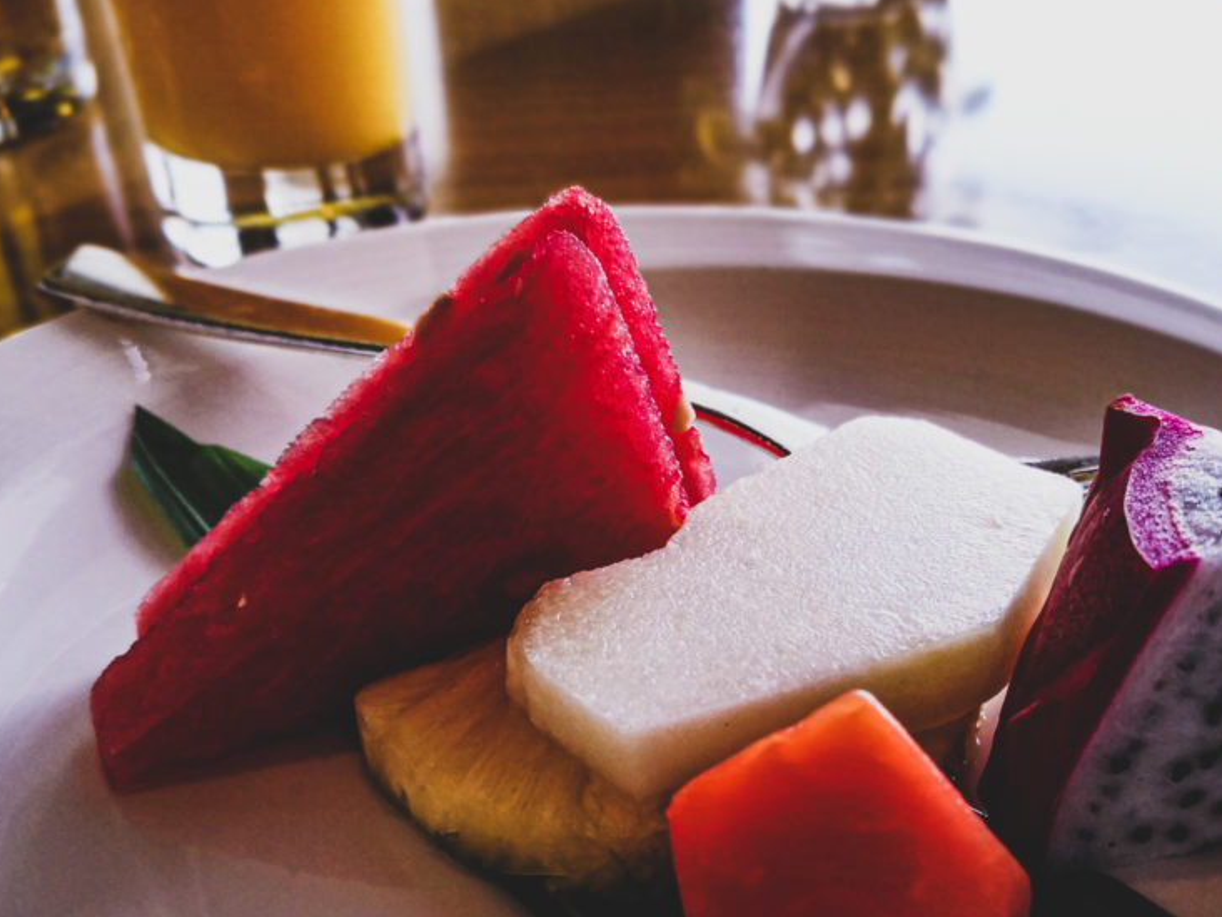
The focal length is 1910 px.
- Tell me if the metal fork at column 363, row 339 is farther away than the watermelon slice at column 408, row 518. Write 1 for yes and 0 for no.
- 1
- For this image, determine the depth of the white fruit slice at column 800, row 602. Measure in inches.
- 9 inches.
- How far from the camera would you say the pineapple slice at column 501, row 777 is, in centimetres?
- 21 centimetres.
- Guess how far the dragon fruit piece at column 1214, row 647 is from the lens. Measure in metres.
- 0.20 metres.
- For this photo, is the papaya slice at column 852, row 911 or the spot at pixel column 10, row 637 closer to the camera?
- The papaya slice at column 852, row 911.
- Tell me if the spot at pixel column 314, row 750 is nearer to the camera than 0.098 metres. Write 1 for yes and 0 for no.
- 0
